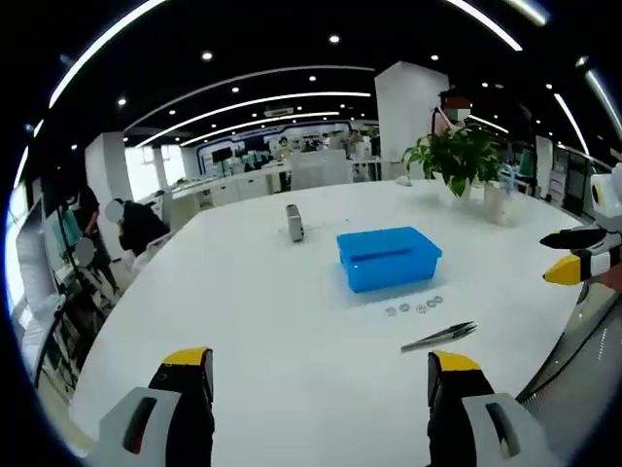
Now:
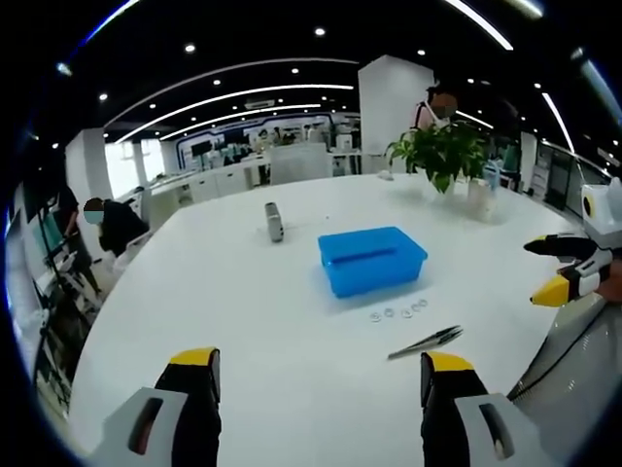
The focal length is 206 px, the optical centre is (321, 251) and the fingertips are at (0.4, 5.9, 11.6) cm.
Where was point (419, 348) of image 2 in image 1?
[432, 342]
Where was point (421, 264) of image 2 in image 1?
[436, 261]
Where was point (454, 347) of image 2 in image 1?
[466, 344]
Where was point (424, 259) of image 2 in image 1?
[438, 256]
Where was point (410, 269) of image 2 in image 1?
[426, 267]
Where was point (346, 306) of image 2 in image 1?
[362, 301]
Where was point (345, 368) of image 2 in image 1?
[358, 359]
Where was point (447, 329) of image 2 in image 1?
[461, 324]
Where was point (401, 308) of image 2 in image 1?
[416, 304]
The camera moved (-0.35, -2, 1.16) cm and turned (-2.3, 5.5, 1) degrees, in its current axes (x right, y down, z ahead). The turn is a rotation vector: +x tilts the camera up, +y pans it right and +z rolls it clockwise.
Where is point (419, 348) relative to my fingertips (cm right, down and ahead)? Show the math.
Same point in image 1: (432, 342)
Lens distortion: too large to triangulate
Depth by eye ≈ 22.6 cm
Right of the camera ≈ 12.7 cm
Down from the camera ≈ 12.7 cm
Offset = (right, down, depth) − fingertips = (12.7, 12.7, 22.6) − (0.4, 5.9, 11.6) = (12.3, 6.8, 11.0) cm
Between the fingers? no
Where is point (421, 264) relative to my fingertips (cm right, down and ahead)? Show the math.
Same point in image 1: (436, 261)
Lens distortion: noticeable, but triangulation still works here
Corrected for the turn = (436, 261) rotated by (2.3, -5.5, -1) degrees = (411, 251)
Parallax in y = 251 − 264 = -13 px
Pixels from centre = 251 − 251 = 0 px
Depth = (focal length × move down − pixels from centre × move ahead) ÷ parallax = (206 × (-2) − 0 × 1.16) ÷ (-13) = (-412 − 0) ÷ (-13) = -412 ÷ (-13) = 31.7 cm
Right of the camera ≈ 16.7 cm
Down from the camera ≈ 2.1 cm
Offset = (right, down, depth) − fingertips = (16.7, 2.1, 31.7) − (0.4, 5.9, 11.6) = (16.3, -3.8, 20.1) cm
Between the fingers? no
